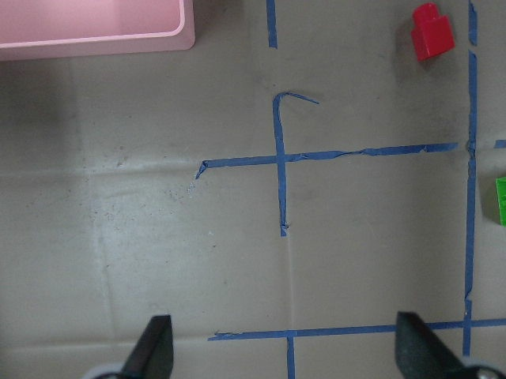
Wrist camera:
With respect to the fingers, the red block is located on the right.
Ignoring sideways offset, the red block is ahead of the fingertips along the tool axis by 270mm.
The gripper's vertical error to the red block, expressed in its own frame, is 203mm up.
